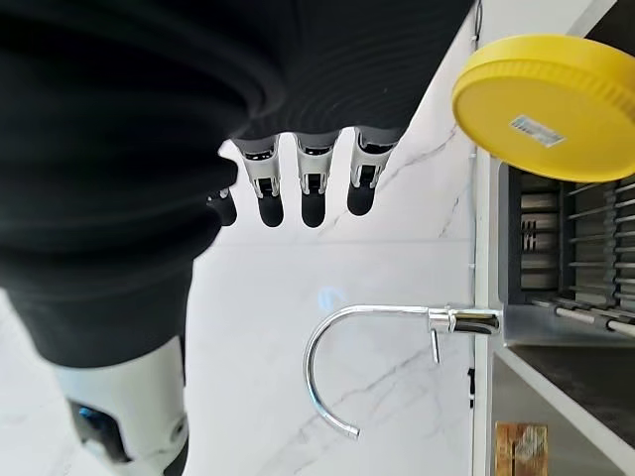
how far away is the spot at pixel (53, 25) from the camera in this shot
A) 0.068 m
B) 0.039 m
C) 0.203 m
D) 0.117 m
B
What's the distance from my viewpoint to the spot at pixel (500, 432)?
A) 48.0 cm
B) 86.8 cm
A
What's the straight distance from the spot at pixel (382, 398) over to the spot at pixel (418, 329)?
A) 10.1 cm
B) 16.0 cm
B
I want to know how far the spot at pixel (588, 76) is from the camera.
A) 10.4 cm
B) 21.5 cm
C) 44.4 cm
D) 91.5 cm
B
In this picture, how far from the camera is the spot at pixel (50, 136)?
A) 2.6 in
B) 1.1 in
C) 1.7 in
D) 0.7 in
C
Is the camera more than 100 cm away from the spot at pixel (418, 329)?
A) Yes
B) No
B
